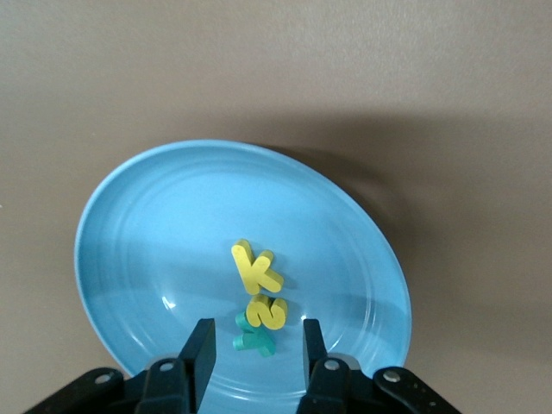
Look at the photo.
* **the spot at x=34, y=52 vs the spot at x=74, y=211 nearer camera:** The spot at x=34, y=52.
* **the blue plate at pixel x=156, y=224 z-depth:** 20 centimetres.
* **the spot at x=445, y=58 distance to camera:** 14 centimetres.
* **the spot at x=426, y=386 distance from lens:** 10 centimetres.
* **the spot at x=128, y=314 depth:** 22 centimetres.
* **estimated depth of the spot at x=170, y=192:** 19 centimetres.
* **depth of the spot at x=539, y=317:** 18 centimetres.
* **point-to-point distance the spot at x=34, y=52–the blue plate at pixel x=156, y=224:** 12 centimetres.
